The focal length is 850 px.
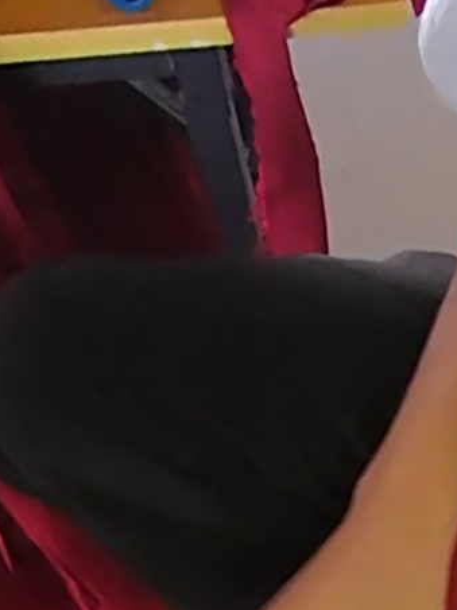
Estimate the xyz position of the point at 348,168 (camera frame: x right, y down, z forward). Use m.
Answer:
(0.088, -0.098, 0.623)

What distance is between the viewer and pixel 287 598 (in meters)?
0.335

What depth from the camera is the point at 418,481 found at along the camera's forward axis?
0.338 metres

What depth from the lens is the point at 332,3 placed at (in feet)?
1.691

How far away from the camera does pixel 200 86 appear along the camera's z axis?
0.585 meters

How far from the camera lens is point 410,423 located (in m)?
0.357

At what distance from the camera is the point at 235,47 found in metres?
0.533

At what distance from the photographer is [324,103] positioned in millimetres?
570

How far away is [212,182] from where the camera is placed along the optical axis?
25.33 inches

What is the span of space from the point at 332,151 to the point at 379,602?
1.187 ft

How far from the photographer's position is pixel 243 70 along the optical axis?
543 millimetres

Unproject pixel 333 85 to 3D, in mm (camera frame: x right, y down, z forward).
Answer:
(70, -142, 567)

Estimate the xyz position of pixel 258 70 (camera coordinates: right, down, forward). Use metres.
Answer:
(0.020, -0.143, 0.543)

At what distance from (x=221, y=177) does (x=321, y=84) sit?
0.117 meters
